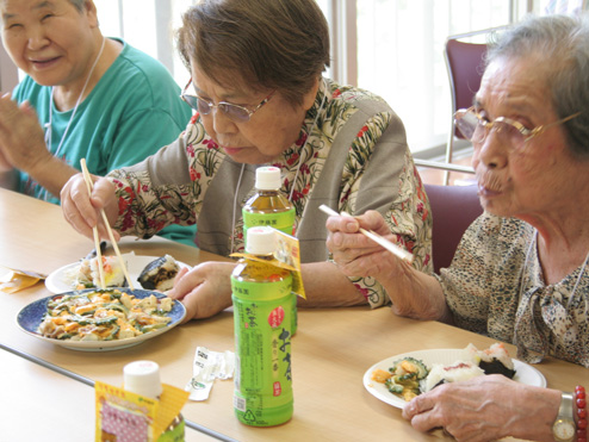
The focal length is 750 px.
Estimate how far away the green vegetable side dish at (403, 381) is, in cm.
126.8
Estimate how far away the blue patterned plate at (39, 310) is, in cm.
145.5
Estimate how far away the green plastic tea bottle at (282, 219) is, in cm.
136.4
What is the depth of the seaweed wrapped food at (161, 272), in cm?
172.9
